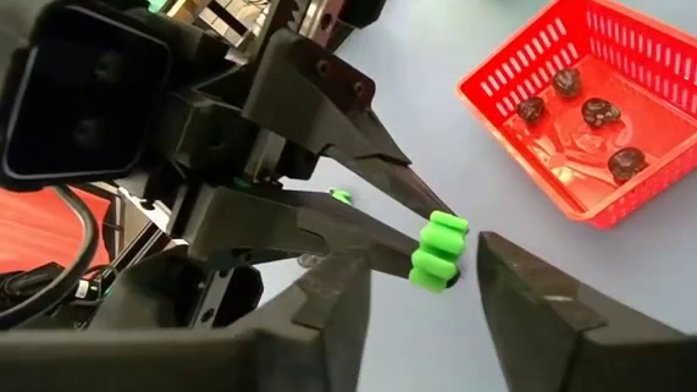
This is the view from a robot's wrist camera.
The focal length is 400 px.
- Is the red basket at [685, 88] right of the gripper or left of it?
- right
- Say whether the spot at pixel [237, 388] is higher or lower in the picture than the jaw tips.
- lower
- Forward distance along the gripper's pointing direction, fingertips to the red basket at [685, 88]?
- 0.151m
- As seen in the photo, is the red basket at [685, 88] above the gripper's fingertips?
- yes
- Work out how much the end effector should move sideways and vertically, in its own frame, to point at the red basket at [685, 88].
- right 0.172m / up 0.027m
